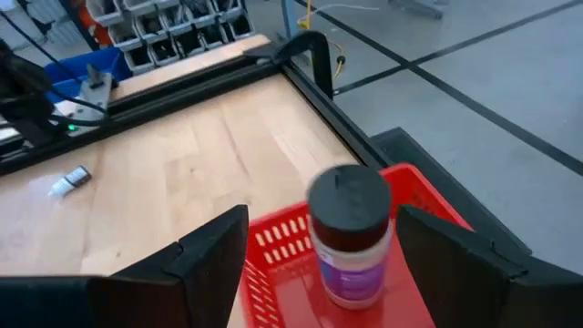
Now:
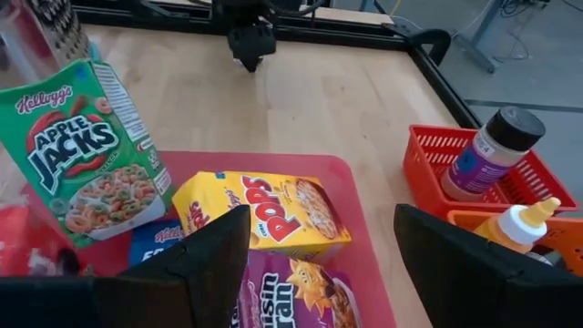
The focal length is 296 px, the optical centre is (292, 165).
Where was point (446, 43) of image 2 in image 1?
[323, 41]
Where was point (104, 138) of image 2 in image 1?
out of view
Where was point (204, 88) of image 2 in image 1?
[1, 261]
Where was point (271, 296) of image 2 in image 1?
out of view
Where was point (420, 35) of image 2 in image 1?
[284, 50]
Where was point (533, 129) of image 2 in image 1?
[368, 212]
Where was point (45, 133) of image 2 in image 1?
out of view
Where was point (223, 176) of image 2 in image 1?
out of view
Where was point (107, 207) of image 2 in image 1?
out of view
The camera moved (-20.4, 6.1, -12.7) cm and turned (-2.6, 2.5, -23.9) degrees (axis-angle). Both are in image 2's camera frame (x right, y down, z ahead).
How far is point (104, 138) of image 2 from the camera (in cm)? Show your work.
Match in image 1: out of view, so can't triangulate
Depth: about 19.9 cm
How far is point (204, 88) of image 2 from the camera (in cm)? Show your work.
Match in image 1: (1, 261)
Lens distortion: small
Without the rotation = (1, 261) rotated by (2.6, -2.5, 23.9) degrees = (-36, 117)
Shift in x = -36 - 204 = -240 px
Pixels from centre = -36 - 292 = -328 px
Depth = (focal length * move right - pixels from centre * move ahead) / shift = (296 * (-20.4) - (-328) * (-12.7)) / (-240) = (-6038.4 - 4165.6) / (-240) = -10204 / (-240) = 42.5 cm
